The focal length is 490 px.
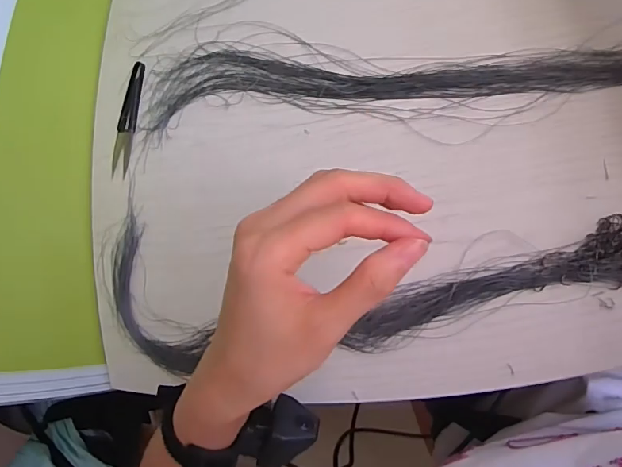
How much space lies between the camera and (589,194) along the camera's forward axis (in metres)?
0.262

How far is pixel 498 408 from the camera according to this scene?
1.323ft

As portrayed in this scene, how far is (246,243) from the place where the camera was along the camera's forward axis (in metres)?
0.210

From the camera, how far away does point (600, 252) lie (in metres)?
0.254

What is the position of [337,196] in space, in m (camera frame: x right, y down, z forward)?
(0.012, -0.017, 0.229)

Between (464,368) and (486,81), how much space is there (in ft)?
0.623

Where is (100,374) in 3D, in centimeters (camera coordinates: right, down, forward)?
(-21.4, 13.9, 43.1)

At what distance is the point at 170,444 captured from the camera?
0.279 meters

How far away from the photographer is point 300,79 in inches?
13.98

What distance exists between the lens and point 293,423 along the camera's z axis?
11.80 inches

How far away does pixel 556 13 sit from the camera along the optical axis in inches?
10.86

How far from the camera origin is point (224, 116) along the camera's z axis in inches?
15.14

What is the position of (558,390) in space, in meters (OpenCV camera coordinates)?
(0.205, 0.150, 0.381)
